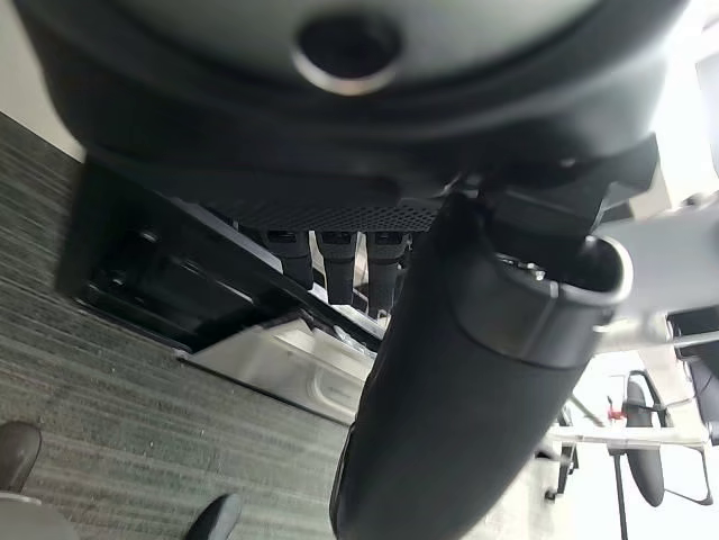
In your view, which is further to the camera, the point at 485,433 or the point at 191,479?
the point at 191,479

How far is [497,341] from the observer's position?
0.201ft

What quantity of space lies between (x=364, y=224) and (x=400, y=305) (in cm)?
2.3

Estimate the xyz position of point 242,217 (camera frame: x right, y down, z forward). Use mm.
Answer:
(-30, -15, 77)

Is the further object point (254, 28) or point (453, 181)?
point (453, 181)

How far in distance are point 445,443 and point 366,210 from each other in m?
0.054

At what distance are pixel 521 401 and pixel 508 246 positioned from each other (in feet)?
0.097

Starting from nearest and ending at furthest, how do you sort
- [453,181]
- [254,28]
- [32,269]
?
1. [254,28]
2. [453,181]
3. [32,269]

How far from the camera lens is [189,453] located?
2.139 ft

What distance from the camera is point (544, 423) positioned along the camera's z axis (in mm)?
69

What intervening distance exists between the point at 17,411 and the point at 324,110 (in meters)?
0.737

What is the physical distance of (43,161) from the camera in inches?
23.33

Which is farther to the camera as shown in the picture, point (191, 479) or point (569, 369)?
point (191, 479)

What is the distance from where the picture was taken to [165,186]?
60 millimetres

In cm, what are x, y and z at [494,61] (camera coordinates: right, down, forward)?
(1.6, -3.0, 4.6)

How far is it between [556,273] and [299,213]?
0.055m

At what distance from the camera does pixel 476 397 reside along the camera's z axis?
0.220ft

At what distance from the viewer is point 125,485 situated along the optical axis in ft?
1.896

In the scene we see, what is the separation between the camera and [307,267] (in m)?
0.153

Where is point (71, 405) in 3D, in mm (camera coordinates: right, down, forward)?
(-499, 197, 554)

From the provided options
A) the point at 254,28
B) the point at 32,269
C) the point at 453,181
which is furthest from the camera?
the point at 32,269

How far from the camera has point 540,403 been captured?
0.066 metres

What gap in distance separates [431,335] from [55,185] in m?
0.807
